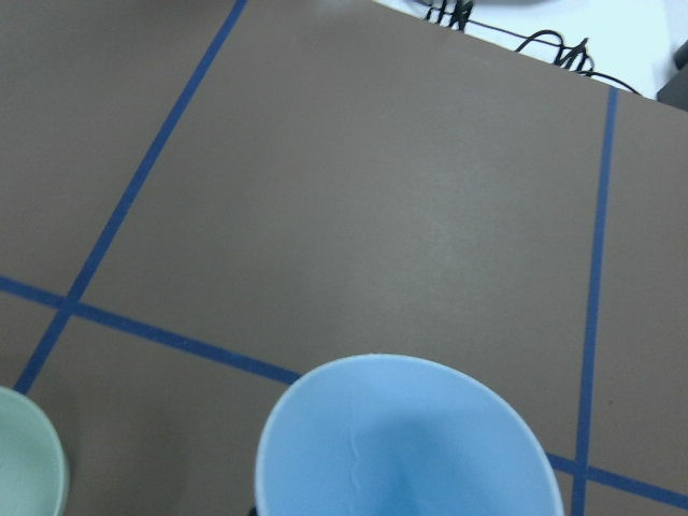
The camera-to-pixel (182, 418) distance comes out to 34 cm.
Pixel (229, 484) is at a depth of 33 cm.
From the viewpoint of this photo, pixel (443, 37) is 53 cm away.
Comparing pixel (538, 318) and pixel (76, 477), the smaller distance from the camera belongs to pixel (76, 477).
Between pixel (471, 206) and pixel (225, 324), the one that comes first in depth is pixel (225, 324).
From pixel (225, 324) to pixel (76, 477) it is 13 cm.
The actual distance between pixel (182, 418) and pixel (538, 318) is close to 29 cm.
